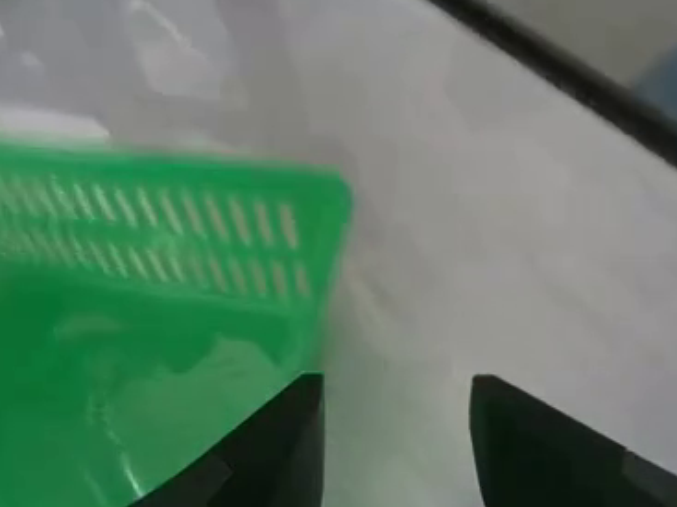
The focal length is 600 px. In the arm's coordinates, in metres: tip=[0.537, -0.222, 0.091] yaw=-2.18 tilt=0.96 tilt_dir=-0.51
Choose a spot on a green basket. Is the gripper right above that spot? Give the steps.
Green basket: pixel (37, 308)
Spot straight below the gripper: (416, 494)
Gap right in the picture ≈ -0.124 m
Gap up in the picture ≈ 0.066 m
Picture right, in the arm's axes = (cos(yaw), sin(yaw)) = (cos(-2.18), sin(-2.18)) = (-0.572, -0.820)
Picture up, in the arm's axes = (-sin(yaw), cos(yaw)) = (0.820, -0.572)
Move = gap right × picture right + gap up × picture up = -0.124 × (-0.572, -0.820) + 0.066 × (0.820, -0.572) = (0.125, 0.064) m
New position = tip + move = (0.537, -0.222) + (0.125, 0.064) = (0.662, -0.158) m
Distance to move = √(0.125² + 0.064²) = 0.140 m
Lined up (within 0.02 m)? 0.140 ≥ 0.02, so no
